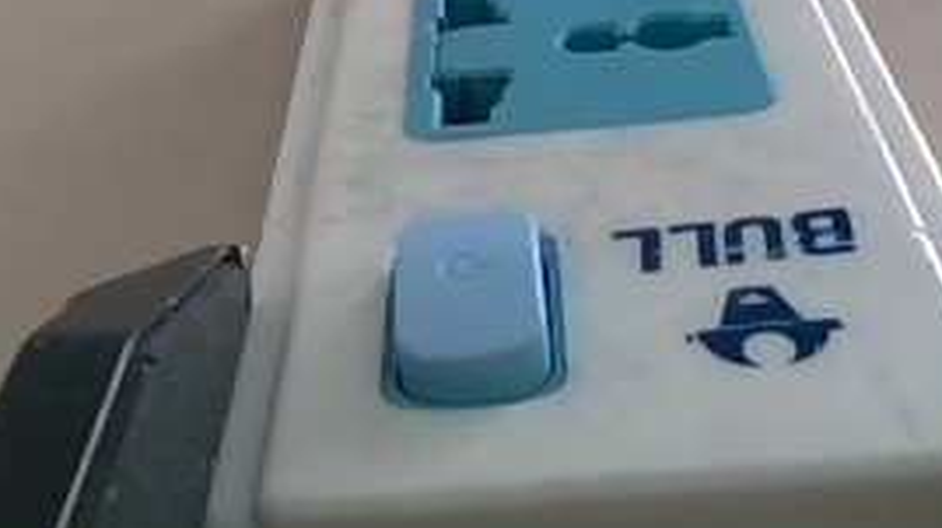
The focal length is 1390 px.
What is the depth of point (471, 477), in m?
0.088
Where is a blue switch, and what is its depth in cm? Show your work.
Location: (463, 316)
Edge pixels: (386, 309), (558, 309)
Size in pixels = 558 - 386 = 172 px
True size: about 1.2 cm
Distance = focal length * true size / size in pixels = 1390 * 1.2 / 172 = 9.7 cm
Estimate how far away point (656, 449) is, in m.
0.089
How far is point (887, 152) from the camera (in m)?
0.115
